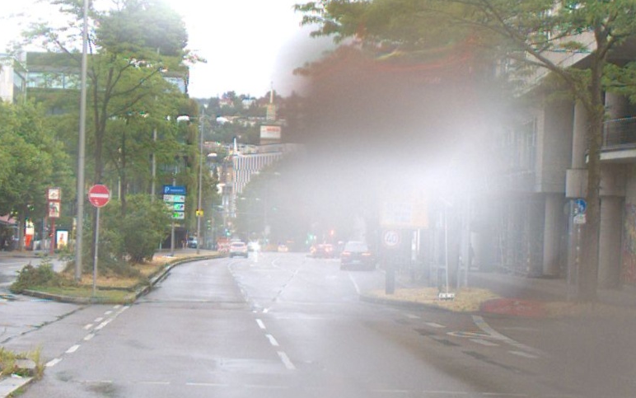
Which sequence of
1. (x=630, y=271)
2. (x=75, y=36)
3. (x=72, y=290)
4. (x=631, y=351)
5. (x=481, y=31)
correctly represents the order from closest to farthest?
1. (x=631, y=351)
2. (x=481, y=31)
3. (x=72, y=290)
4. (x=75, y=36)
5. (x=630, y=271)

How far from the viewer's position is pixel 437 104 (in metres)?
41.0

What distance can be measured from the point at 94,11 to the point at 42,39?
257 centimetres

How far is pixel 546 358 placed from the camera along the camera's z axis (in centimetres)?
2157

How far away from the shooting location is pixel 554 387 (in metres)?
16.4

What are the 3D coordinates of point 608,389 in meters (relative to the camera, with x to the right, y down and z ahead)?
(3.55, 2.23, 16.48)

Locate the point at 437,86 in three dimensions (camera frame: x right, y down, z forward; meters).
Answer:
(3.64, -3.24, 41.00)

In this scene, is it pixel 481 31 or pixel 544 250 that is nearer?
pixel 481 31

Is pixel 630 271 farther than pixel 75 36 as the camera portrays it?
Yes

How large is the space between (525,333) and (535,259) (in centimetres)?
4444

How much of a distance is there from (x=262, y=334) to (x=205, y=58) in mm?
23815

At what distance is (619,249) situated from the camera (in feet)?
174

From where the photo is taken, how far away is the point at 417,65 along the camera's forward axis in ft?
142

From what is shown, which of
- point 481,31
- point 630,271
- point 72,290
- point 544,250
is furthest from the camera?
point 544,250

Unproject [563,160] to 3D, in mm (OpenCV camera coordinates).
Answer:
(12001, -1790, 66226)

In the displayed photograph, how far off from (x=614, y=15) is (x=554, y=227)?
3858cm

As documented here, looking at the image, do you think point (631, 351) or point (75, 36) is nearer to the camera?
point (631, 351)

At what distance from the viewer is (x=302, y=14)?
45.9 metres

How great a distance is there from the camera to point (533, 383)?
1711cm

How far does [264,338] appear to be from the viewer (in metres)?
24.0

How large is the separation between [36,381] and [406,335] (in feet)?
40.2

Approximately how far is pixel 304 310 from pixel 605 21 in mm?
10122

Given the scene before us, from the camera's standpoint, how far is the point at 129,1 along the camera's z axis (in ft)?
159
